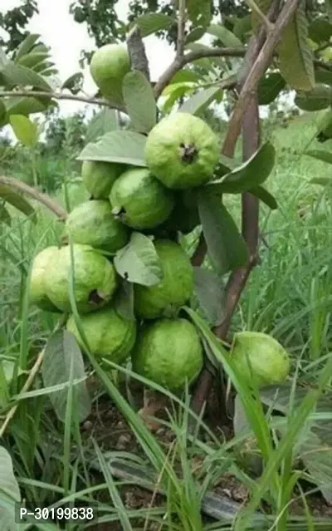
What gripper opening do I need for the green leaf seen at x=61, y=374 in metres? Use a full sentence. The green leaf seen at x=61, y=374 is approximately 0.05 meters in width.
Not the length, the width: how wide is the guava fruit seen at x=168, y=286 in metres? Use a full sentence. The physical width of the guava fruit seen at x=168, y=286 comes out to 0.08 meters.
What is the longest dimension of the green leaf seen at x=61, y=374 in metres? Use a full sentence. The true length of the green leaf seen at x=61, y=374, not its pixel size, is 0.10 meters.
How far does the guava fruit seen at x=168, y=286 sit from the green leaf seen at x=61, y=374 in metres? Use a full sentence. The Euclidean distance from the green leaf seen at x=61, y=374 to the guava fruit seen at x=168, y=286 measures 0.14 meters.
